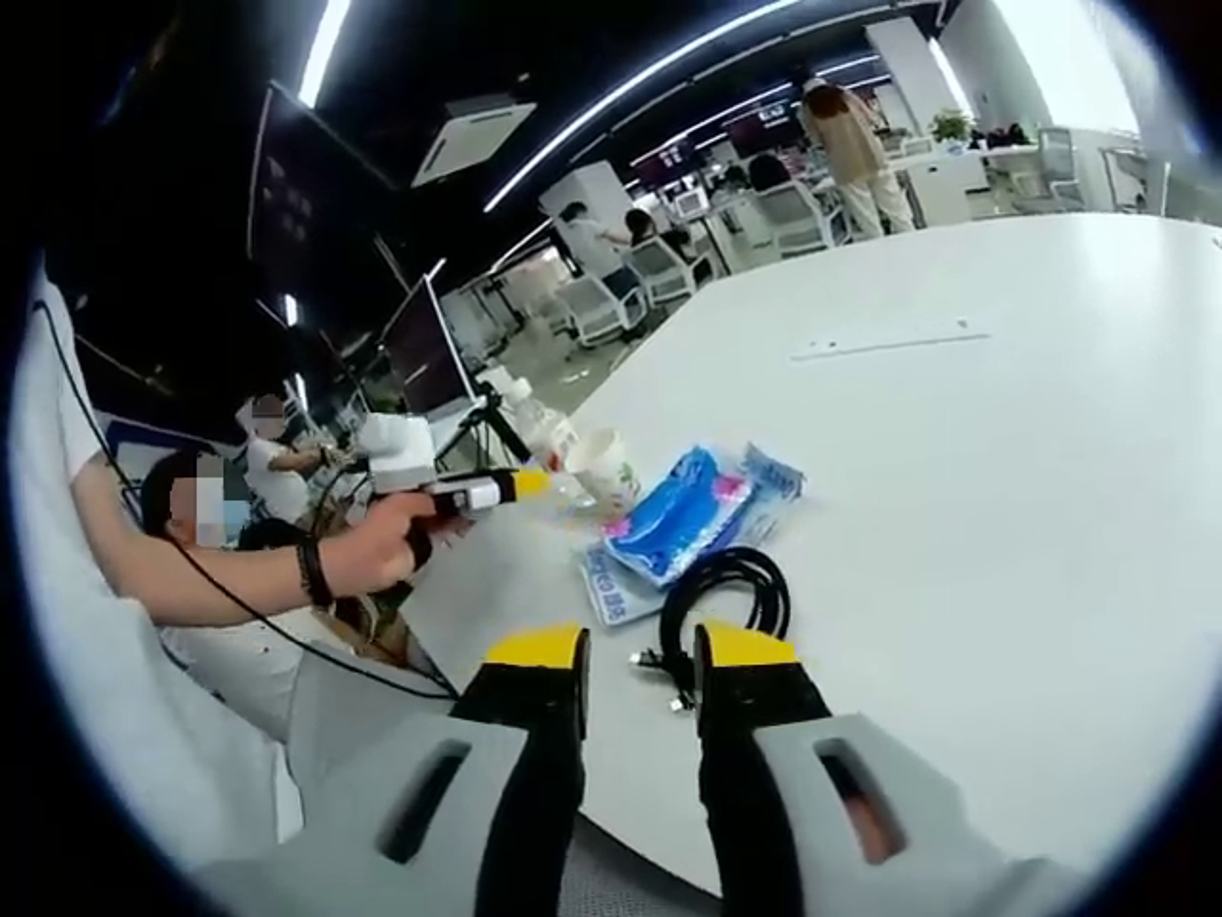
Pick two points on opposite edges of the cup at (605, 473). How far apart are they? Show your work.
Physical size ~ 5.7 cm
Opposite edges: (586, 490), (627, 455)
Size in the image = sqrt((627 - 586)**2 + (490 - 455)**2) = 54 px
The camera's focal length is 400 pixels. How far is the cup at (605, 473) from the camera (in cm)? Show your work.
Distance from the camera = focal length * physical size / size in the image = 400 * 5.7 / 54 = 42.2 cm
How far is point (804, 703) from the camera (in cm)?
6.5
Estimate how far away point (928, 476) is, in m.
0.260
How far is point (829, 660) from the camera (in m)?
0.202
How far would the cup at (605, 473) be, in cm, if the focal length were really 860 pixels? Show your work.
Distance from the camera = focal length * physical size / size in the image = 860 * 5.7 / 54 = 90.8 cm
